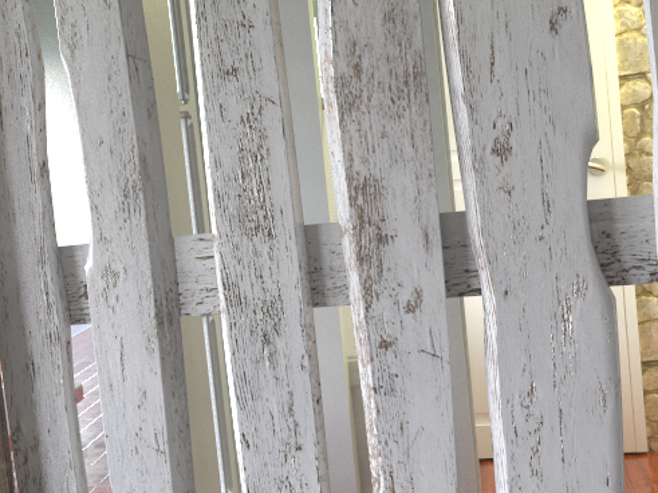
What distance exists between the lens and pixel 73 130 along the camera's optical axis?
10.1m

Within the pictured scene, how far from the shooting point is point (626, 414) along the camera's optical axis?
202 inches

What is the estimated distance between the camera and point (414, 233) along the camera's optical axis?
1.65 m

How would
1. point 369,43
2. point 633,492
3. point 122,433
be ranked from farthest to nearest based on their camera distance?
1. point 633,492
2. point 122,433
3. point 369,43

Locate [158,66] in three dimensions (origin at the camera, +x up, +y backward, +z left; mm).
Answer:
(309, -2013, 291)

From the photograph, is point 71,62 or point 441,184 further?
point 441,184

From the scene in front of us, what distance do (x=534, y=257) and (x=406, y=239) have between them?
17 cm

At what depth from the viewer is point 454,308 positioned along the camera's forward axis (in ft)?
13.1

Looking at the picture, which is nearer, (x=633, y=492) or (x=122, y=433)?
(x=122, y=433)

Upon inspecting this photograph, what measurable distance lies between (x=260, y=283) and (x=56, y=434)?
1.28ft

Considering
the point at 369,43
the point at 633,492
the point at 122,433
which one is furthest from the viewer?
the point at 633,492

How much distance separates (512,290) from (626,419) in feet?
12.1

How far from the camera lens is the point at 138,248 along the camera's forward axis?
1.70 meters

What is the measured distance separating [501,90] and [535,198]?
15cm

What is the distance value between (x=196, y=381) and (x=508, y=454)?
0.64m

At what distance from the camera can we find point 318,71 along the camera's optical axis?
3947 mm

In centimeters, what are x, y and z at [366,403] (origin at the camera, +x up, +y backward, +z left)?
(-22, -170, -5)

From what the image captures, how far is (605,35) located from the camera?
495cm

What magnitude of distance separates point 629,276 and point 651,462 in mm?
3606

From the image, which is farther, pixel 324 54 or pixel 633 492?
pixel 633 492

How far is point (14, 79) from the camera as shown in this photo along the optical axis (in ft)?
5.56

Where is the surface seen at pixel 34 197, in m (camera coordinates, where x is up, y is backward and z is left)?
(0.07, -1.71, 0.43)

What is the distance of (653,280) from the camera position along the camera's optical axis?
1633 millimetres
